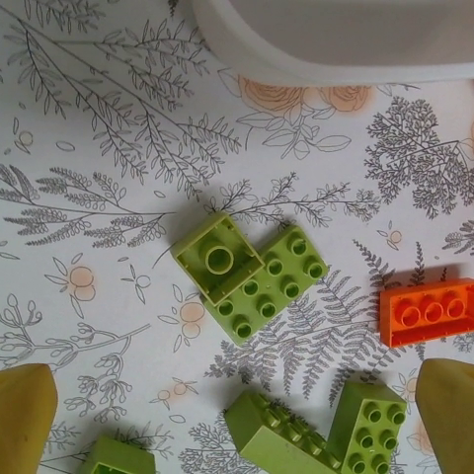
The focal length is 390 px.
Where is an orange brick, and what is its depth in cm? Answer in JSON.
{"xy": [430, 311], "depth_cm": 23.1}
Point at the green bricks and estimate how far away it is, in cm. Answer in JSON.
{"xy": [253, 280], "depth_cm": 19.1}
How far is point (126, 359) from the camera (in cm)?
19.7
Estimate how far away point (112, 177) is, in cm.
18.1
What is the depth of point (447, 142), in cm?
22.4
